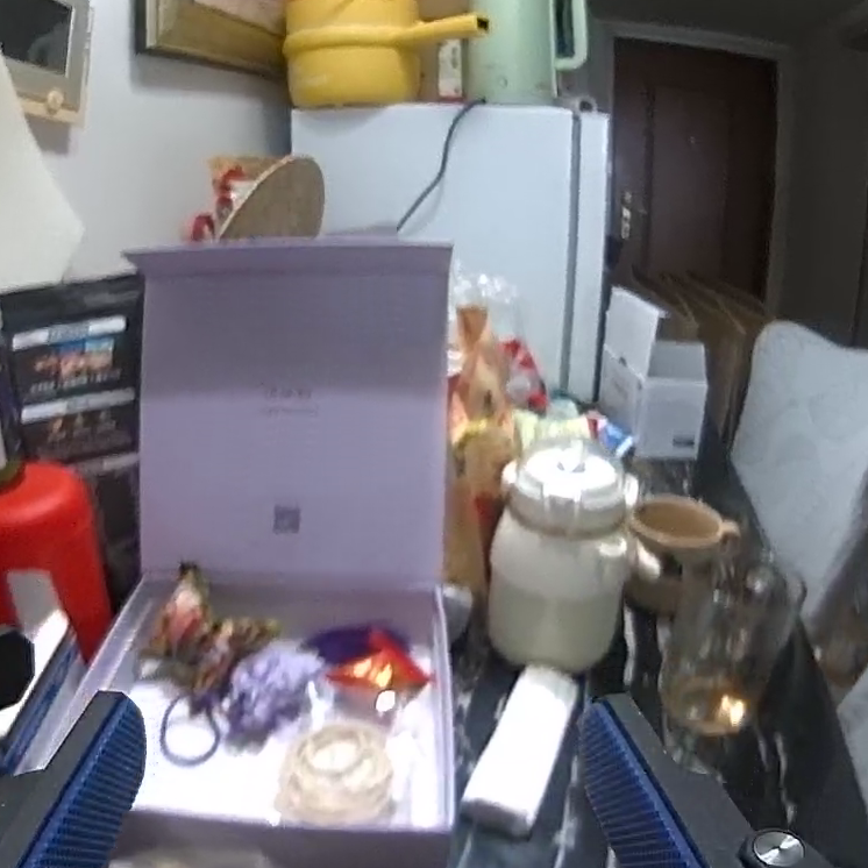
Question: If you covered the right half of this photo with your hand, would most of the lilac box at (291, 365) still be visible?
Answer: yes

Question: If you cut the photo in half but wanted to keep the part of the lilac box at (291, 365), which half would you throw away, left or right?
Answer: right

